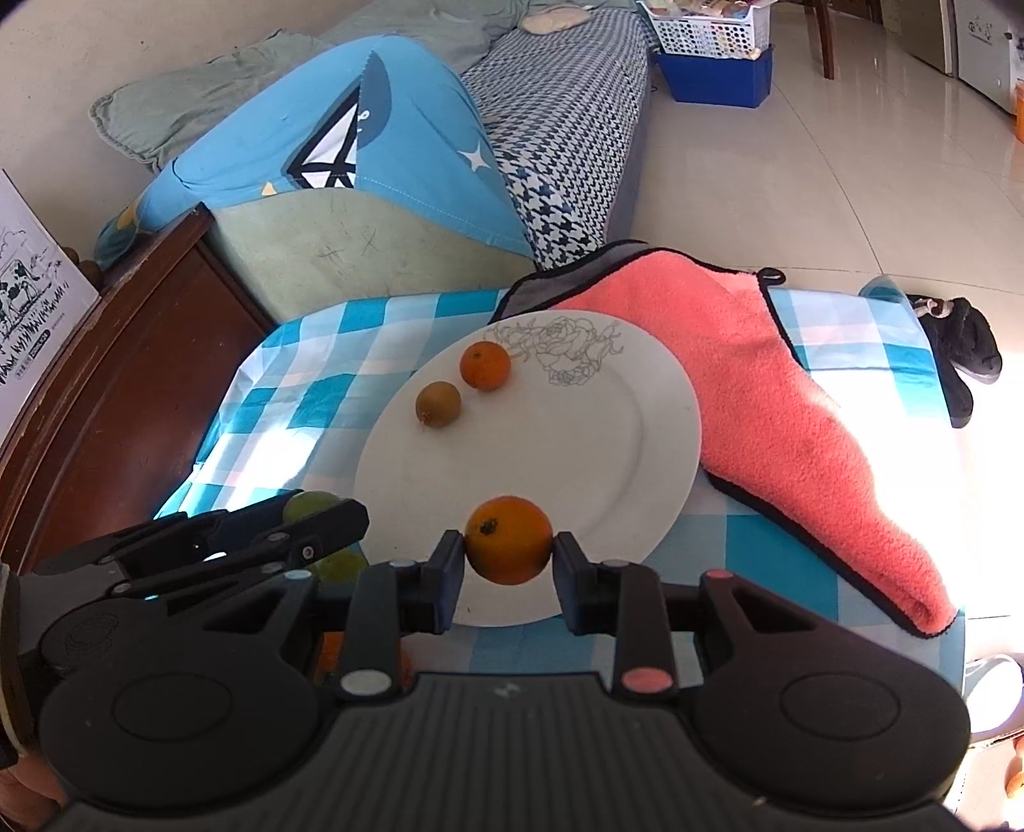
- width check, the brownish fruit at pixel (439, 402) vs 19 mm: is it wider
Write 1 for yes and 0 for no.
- 1
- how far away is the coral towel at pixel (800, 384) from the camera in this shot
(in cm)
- Somewhere near 19.4 cm.
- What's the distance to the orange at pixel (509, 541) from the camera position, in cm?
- Depth: 13.2 cm.
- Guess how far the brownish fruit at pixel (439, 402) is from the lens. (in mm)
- 287 mm or so.
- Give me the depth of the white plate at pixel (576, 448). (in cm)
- Close to 25.4 cm.
